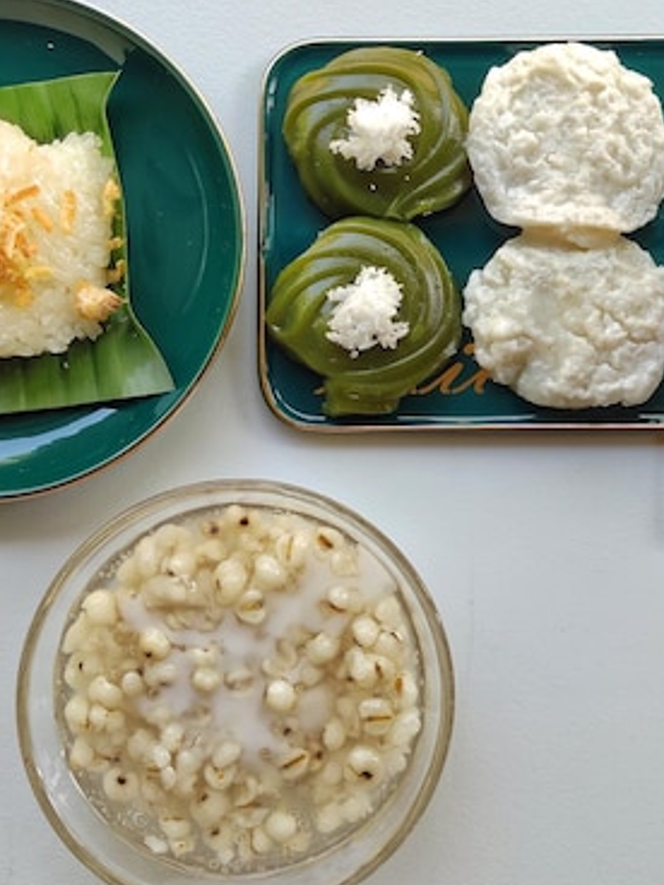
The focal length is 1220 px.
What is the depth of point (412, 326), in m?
0.352
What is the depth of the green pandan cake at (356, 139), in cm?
35.3
